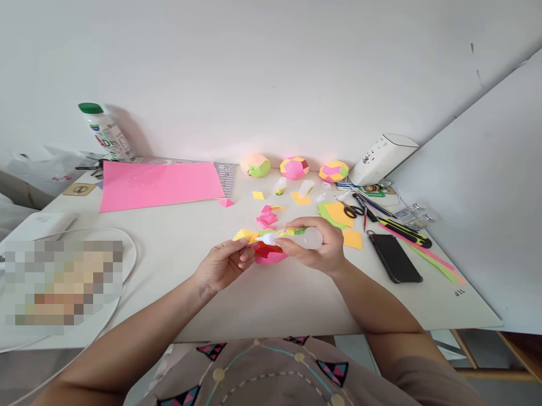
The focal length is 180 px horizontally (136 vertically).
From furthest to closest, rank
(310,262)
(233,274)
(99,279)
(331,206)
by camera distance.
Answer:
(331,206), (99,279), (233,274), (310,262)

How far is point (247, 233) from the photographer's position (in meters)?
0.293

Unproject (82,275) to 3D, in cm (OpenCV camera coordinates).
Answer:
(-34.6, 17.7, 32.0)

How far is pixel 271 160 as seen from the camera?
2.079ft

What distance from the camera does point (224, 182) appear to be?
0.554 m

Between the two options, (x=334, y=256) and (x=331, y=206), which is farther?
(x=331, y=206)

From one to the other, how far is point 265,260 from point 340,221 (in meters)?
0.283

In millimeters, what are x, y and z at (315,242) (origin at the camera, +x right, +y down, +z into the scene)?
(54, 64, 218)

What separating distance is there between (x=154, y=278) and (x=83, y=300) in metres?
0.132

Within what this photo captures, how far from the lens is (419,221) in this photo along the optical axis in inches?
21.26

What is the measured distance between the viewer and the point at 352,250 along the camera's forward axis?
0.452 metres

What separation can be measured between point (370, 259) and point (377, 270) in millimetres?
31

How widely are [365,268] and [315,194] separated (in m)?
0.296

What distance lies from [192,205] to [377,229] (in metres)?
0.519

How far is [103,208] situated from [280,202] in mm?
450

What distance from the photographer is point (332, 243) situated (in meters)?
0.215

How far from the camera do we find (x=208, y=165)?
60.2cm

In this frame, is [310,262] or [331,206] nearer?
[310,262]

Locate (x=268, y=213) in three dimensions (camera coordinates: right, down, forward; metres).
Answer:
(-0.008, 0.039, 0.486)

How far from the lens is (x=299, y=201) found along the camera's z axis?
549mm

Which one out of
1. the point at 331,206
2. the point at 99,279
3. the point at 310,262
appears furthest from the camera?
the point at 331,206

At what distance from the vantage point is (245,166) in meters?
0.555
